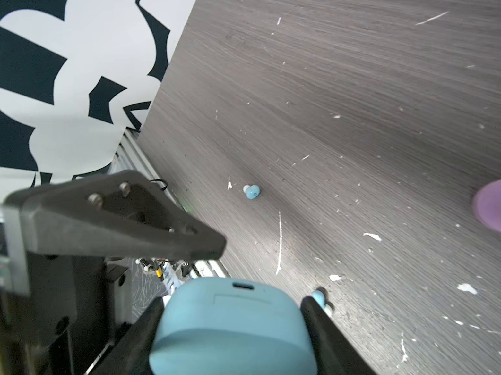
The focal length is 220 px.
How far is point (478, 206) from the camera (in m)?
0.18
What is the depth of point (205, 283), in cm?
9.0
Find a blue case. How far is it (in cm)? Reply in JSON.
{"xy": [229, 333], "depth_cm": 7.6}
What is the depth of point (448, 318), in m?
0.19
